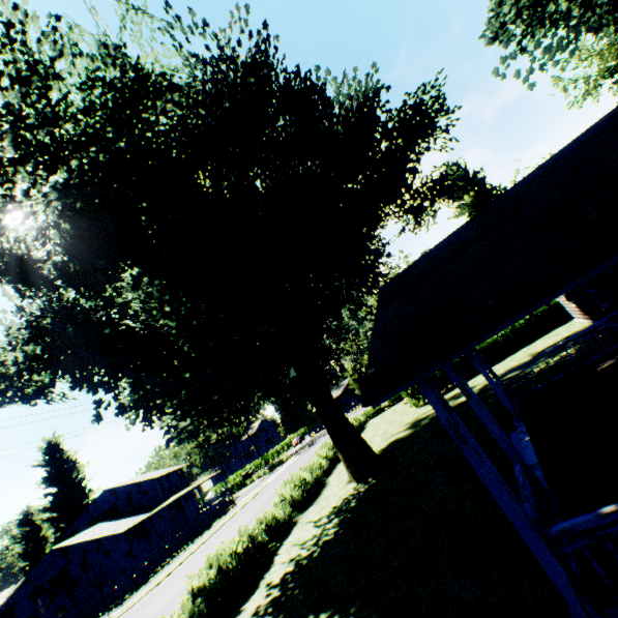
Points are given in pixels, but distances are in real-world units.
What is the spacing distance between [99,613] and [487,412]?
32.7 m

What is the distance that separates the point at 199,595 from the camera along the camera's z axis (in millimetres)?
11431

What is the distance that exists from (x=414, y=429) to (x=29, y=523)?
7466 cm

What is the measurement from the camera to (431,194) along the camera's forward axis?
796 inches

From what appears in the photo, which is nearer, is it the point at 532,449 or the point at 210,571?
the point at 532,449

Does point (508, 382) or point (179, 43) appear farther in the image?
point (508, 382)

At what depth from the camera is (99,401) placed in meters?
9.78

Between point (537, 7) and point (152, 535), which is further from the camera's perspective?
point (152, 535)

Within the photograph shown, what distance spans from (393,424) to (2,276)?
23.6 meters

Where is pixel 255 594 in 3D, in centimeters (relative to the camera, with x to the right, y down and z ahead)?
(-176, 952, 1116)

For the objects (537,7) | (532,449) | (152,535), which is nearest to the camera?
(532,449)

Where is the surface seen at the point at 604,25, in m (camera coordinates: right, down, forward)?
(11.70, -11.22, 12.77)

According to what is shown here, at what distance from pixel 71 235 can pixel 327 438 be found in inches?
1700

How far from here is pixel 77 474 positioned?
2366 inches

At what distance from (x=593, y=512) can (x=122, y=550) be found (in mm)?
41956

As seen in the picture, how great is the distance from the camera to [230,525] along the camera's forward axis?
27879 mm

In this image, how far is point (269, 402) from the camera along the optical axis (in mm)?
24573

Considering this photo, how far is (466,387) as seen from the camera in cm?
658

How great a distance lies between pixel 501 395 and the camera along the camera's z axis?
34.8 feet

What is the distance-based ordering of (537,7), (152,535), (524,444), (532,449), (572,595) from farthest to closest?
(152,535) → (537,7) → (524,444) → (532,449) → (572,595)

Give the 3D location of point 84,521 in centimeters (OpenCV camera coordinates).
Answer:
(-2808, 2662, 4239)

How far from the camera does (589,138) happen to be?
6.93 m

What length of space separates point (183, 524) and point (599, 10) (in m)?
58.9
